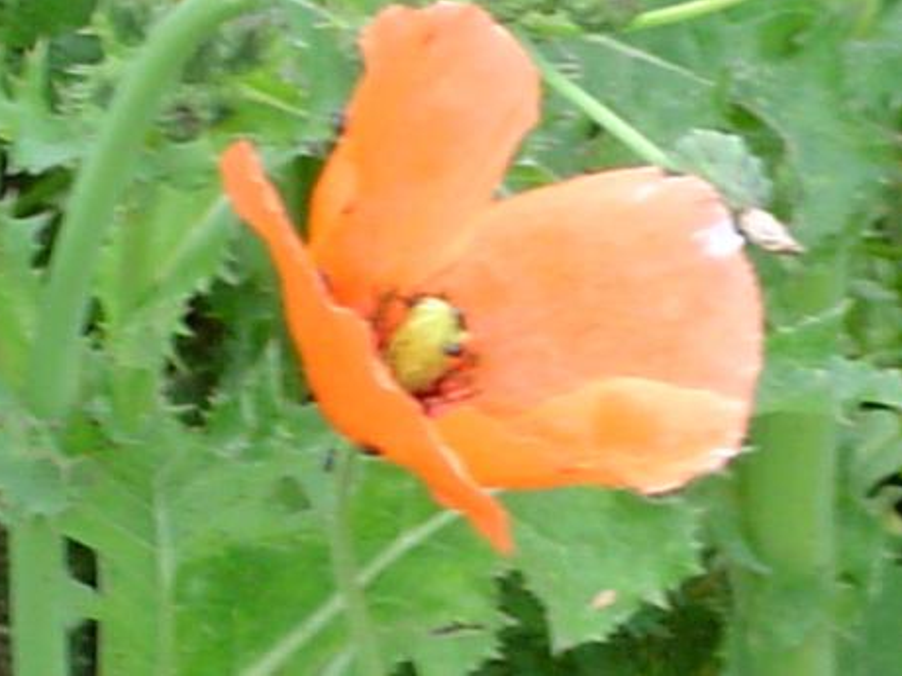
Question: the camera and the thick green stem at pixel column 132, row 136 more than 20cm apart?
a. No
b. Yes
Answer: b. Yes

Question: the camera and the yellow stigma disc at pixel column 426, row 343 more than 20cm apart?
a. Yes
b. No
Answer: a. Yes

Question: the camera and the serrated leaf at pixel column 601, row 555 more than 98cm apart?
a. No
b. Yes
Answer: a. No

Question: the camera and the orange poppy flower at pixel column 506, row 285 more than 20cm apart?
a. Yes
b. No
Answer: a. Yes

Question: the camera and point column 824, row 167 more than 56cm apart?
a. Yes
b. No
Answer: b. No

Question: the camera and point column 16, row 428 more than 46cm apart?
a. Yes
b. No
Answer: b. No

